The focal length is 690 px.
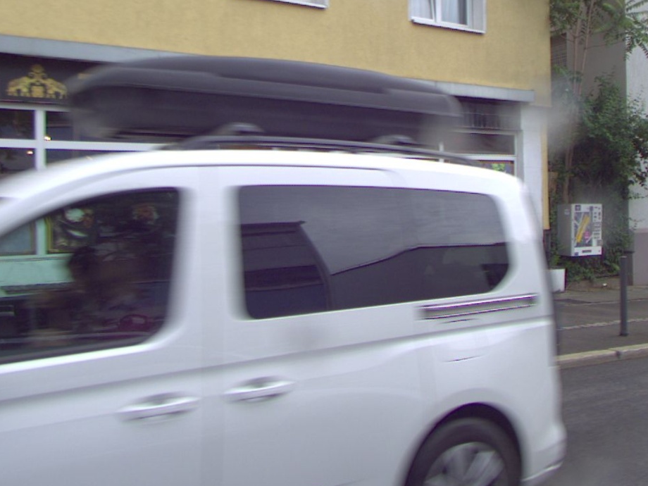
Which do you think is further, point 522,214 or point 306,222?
point 522,214

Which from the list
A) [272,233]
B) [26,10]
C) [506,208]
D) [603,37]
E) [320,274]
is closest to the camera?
[320,274]

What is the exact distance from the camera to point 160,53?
9475 millimetres

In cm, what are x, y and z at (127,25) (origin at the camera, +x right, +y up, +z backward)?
(-271, 288, -938)

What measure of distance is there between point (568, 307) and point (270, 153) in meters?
1.71

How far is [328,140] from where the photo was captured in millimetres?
2878

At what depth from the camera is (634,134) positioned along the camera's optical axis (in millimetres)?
14761

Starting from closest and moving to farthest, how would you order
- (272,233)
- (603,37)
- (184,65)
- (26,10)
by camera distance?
1. (272,233)
2. (26,10)
3. (184,65)
4. (603,37)

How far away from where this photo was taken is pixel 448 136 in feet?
11.6

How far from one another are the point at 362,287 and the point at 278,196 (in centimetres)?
48

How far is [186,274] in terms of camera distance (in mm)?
3476

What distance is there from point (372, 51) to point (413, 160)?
8.88 meters

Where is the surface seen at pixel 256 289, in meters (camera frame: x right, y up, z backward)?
(-0.29, -0.19, -3.03)

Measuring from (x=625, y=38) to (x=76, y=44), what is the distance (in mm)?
10943

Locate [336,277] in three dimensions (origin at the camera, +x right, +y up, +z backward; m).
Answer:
(0.05, -0.13, -2.72)

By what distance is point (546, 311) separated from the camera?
3348mm

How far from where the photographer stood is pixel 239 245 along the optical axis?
291cm

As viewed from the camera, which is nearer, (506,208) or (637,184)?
(506,208)

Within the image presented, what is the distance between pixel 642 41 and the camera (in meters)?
15.7

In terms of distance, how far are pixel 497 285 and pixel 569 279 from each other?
540 millimetres

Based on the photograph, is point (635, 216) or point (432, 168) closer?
point (432, 168)

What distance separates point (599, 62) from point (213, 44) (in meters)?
9.89

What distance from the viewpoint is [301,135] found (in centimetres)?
334
